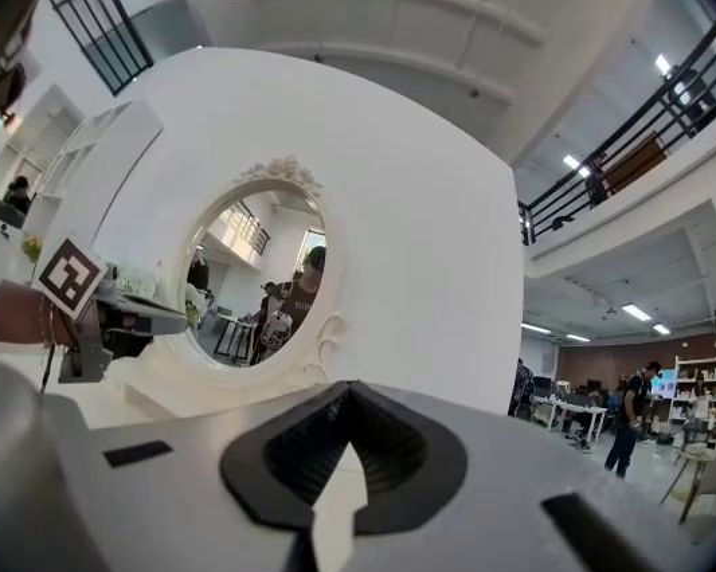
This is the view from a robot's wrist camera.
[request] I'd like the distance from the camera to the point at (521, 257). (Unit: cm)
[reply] 66.3 cm
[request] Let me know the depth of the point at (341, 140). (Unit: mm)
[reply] 656 mm
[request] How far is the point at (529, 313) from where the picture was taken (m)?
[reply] 4.025 m
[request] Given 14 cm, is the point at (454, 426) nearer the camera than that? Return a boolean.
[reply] true
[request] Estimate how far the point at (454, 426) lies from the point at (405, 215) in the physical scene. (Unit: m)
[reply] 0.629 m
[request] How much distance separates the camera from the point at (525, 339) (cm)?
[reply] 420.3 cm
